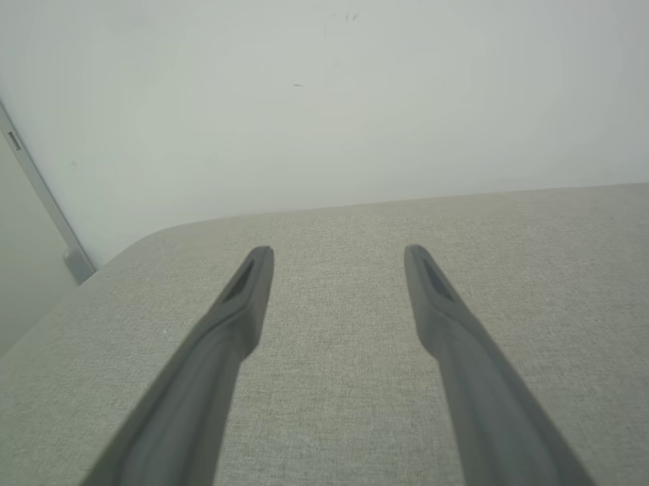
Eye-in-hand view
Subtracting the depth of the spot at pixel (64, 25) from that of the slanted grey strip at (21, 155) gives 14.0 cm.
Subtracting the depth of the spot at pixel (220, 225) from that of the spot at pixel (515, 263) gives -21.7 cm.
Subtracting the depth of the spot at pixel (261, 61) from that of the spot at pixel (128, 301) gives -20.7 cm.
